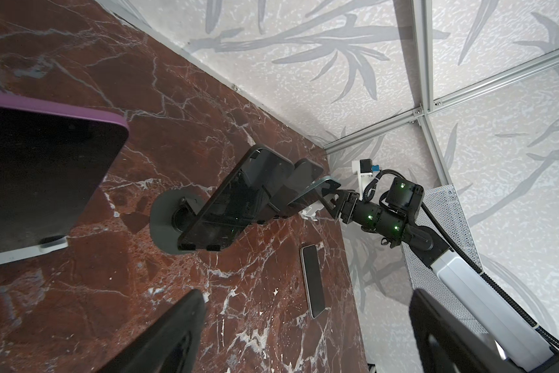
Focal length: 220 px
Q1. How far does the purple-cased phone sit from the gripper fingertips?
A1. Roughly 153mm.

